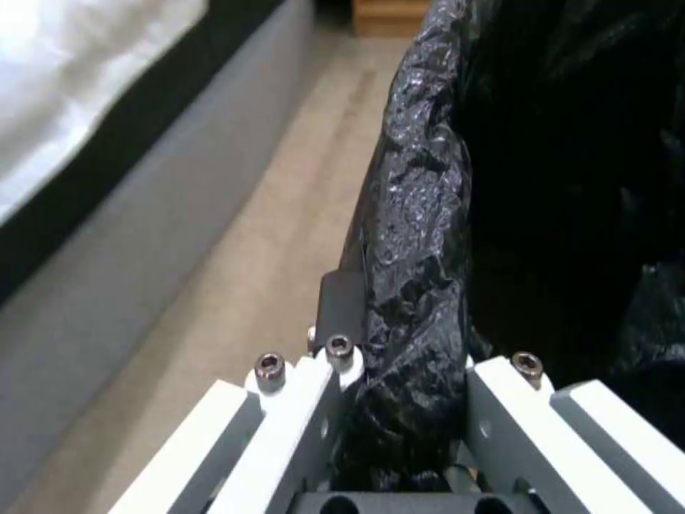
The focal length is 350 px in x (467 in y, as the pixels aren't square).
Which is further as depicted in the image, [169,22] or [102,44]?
[169,22]

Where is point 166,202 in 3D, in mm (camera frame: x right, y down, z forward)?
(-282, -70, 552)

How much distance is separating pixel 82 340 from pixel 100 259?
8.6cm

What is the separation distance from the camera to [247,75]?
0.712 metres

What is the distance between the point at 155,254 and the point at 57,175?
177 mm

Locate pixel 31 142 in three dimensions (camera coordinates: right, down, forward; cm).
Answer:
(-27.6, -7.8, 30.6)

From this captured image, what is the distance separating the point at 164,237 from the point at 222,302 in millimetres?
120

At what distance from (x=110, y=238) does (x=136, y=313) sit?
0.107m

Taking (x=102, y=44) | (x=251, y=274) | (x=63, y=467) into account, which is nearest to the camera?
(x=102, y=44)

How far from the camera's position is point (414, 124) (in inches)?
5.17

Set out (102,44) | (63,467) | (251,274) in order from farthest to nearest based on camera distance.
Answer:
(251,274)
(63,467)
(102,44)

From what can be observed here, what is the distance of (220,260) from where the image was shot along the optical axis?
2.146 ft

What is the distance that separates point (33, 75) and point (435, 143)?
0.352 metres

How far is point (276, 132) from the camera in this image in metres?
0.860

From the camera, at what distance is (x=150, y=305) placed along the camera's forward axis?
1.845 feet

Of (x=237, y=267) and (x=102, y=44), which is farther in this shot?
(x=237, y=267)

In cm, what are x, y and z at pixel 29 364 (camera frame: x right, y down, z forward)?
(-37.4, 9.2, 41.2)

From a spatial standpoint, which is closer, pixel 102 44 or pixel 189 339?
pixel 102 44

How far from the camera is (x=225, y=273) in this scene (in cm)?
63.4

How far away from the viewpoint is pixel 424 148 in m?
0.125

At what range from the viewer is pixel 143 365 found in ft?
1.760

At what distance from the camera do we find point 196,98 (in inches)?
23.73

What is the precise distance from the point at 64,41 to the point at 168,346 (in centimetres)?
34.6
